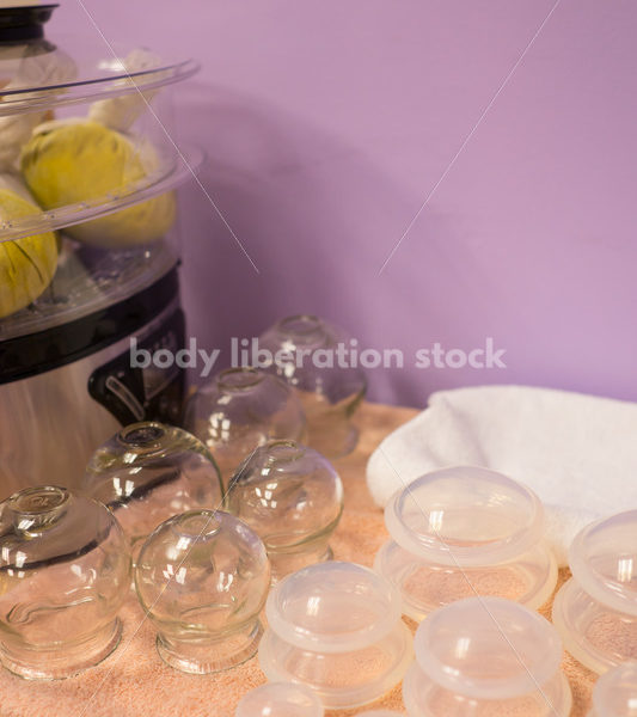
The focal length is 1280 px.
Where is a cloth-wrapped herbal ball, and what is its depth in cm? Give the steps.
Pixel: (96, 177)
Endpoints: (32, 135), (167, 230)
Span in pixels = √((167 − 32)² + (230 − 135)²) = 165 px
True span ≈ 7.6 cm
Depth = focal length × true span / span in pixels = 1280 × 7.6 / 165 = 59.0 cm
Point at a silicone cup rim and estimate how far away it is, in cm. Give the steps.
Pixel: (470, 552)
Endpoints: (385, 524), (543, 528)
Span in pixels = √((543 − 385)² + (528 − 524)²) = 158 px
True span ≈ 6.4 cm
Depth = focal length × true span / span in pixels = 1280 × 6.4 / 158 = 51.8 cm
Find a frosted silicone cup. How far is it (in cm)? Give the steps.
Pixel: (465, 541)
Endpoints: (391, 539), (546, 546)
Span in pixels = √((546 − 391)² + (546 − 539)²) = 155 px
True span ≈ 6.5 cm
Depth = focal length × true span / span in pixels = 1280 × 6.5 / 155 = 53.7 cm
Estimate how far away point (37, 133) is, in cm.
58.3
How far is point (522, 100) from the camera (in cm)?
62.3
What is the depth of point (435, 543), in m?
0.523
